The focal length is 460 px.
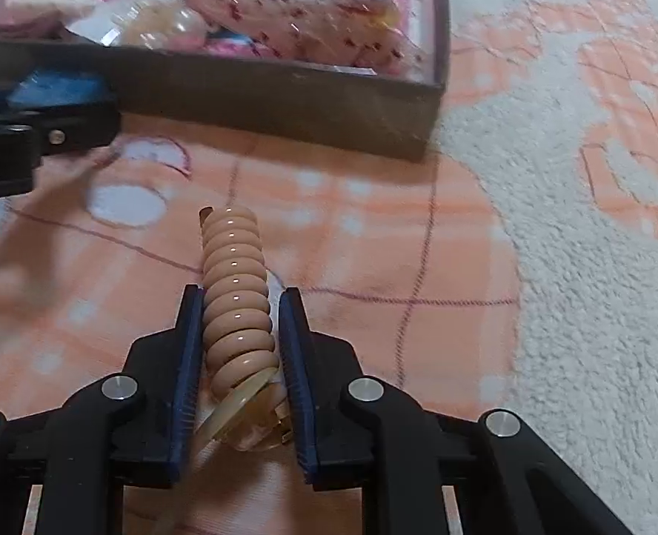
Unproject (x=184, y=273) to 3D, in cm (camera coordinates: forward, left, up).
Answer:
(14.3, 4.7, -0.2)

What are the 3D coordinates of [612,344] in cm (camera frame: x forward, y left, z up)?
(13.5, -9.9, -3.0)

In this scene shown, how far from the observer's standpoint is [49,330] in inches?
4.85

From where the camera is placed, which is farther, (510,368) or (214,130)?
(214,130)

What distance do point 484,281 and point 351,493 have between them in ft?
0.262

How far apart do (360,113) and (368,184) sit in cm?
2.8

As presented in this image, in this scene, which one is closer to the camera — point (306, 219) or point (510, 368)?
point (510, 368)

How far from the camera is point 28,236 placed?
14.2 centimetres

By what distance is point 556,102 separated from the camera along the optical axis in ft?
0.682

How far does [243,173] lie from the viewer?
17.0cm

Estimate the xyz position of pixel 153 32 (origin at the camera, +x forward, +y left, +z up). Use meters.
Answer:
(0.188, 0.083, 0.114)

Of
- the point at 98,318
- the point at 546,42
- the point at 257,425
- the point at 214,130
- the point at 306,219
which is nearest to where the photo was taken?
the point at 257,425

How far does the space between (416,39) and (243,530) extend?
24.7 cm

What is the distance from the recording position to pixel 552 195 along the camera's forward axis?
171 millimetres

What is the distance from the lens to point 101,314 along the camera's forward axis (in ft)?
0.426

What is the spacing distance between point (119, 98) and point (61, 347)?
0.389 feet

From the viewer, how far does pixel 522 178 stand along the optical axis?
0.579 ft

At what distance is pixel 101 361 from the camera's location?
12.1 centimetres

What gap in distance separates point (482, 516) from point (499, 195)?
0.431ft

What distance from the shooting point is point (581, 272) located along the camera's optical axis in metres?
0.151

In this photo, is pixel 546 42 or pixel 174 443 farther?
pixel 546 42

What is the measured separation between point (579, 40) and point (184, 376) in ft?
1.037

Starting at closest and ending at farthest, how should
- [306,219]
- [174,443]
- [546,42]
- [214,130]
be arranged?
1. [174,443]
2. [306,219]
3. [214,130]
4. [546,42]
